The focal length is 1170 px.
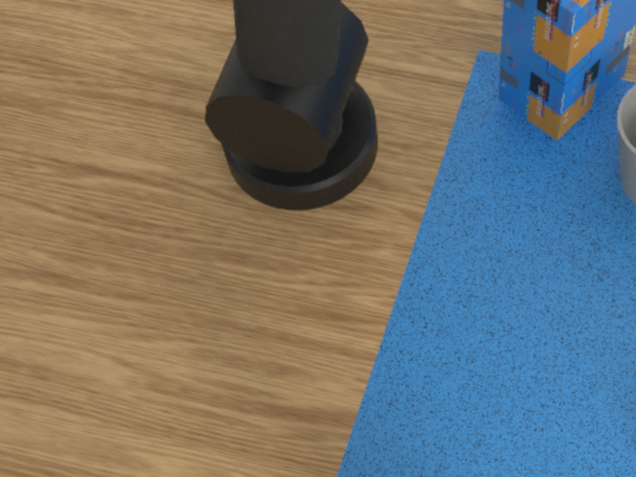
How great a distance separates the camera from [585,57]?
2.949ft

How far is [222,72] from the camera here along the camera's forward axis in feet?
2.918

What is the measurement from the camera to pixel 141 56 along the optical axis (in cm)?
105.9

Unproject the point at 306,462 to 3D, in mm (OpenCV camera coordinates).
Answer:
(-8, 165, 858)

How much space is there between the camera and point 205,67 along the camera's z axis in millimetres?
1045

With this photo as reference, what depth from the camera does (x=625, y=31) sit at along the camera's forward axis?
0.929 m

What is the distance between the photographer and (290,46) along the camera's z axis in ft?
2.660

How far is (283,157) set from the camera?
909 mm

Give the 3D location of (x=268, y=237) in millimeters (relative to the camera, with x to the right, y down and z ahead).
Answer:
(-40, 0, 954)

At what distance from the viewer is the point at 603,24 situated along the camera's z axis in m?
0.882
